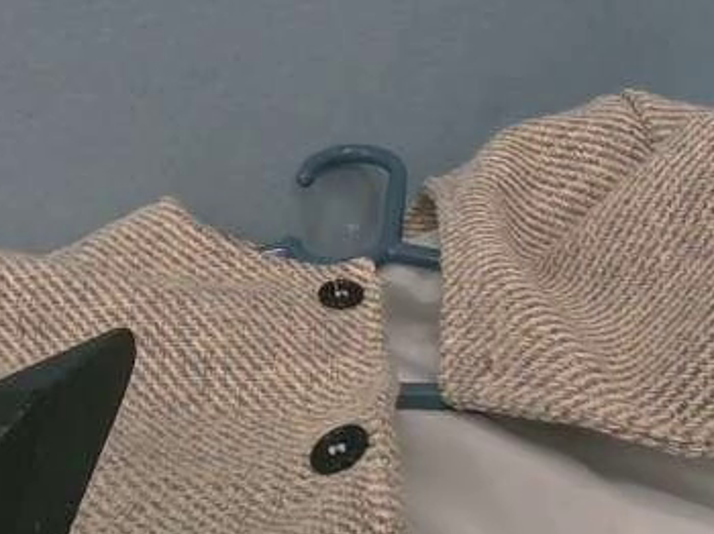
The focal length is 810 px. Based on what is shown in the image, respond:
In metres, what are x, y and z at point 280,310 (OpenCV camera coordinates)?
(-0.027, 0.016, 0.291)

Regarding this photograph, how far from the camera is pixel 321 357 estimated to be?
0.276 metres

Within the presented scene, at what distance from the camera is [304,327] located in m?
0.286

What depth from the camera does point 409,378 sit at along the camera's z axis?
28.2 centimetres

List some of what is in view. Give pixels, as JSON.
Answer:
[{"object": "thin blue hanger", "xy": [396, 212]}]

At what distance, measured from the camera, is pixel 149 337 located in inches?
10.98

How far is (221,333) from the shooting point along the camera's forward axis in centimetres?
28.0

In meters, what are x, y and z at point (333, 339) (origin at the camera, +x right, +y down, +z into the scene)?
(-0.008, 0.026, 0.283)

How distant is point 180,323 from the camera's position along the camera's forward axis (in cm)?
28.3

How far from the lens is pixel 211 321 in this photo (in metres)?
0.284

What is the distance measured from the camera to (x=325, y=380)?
0.884 ft
